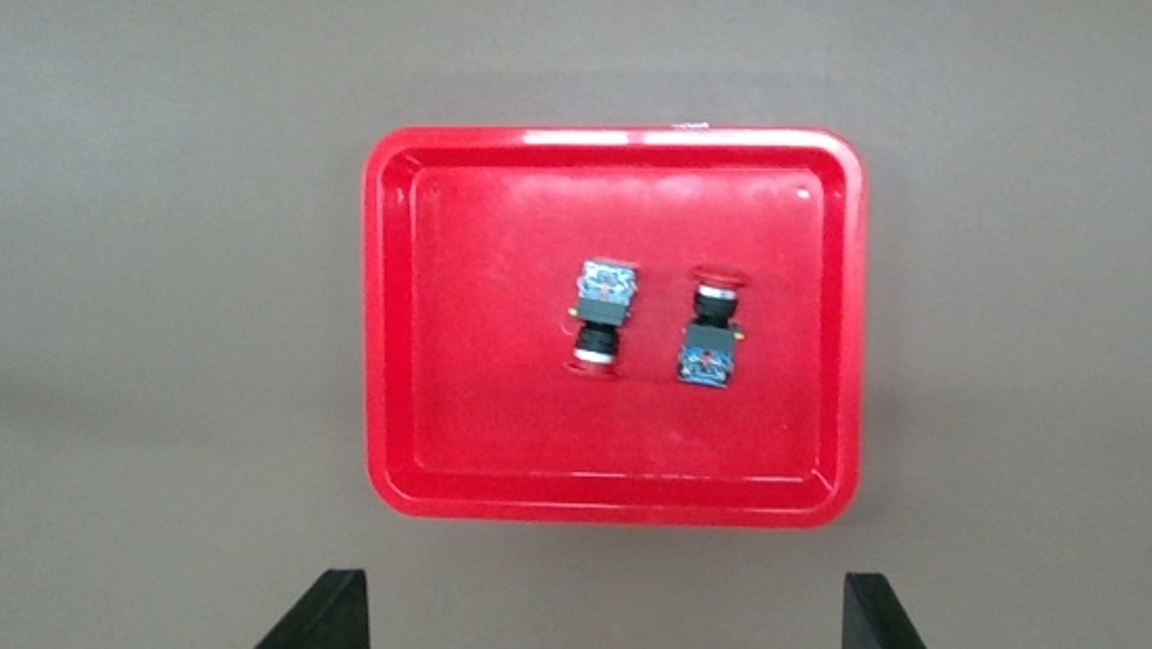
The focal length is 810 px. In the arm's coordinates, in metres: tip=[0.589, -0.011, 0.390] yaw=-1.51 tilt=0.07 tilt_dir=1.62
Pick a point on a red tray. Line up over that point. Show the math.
Red tray: at (489, 219)
Where the gripper would land: (684, 324)
Offset right in the picture: about -0.134 m
Offset up in the picture: about 0.075 m
Picture right, in the arm's axes = (cos(yaw), sin(yaw)) = (cos(-1.51), sin(-1.51)) = (0.061, -0.998)
Picture up, in the arm's axes = (-sin(yaw), cos(yaw)) = (0.998, 0.061)
Move = offset right * picture right + offset up * picture up = -0.134 * (0.061, -0.998) + 0.075 * (0.998, 0.061) = (0.067, 0.138) m
Goal = tip + move = (0.589, -0.011) + (0.067, 0.138) = (0.656, 0.127) m
Length of the move = sqrt(0.067^2 + 0.138^2) = 0.153 m
Already lined up (within 0.02 m)? 0.153 >= 0.02, so no
